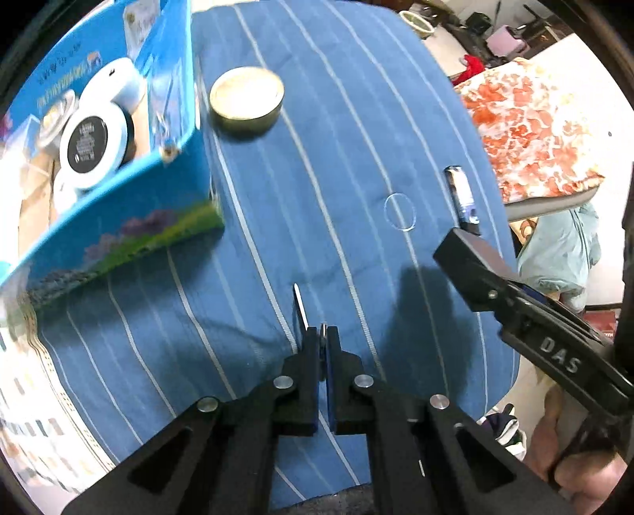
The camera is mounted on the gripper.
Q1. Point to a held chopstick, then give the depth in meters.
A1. I don't see the held chopstick anywhere in the frame.

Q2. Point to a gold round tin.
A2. (247,99)

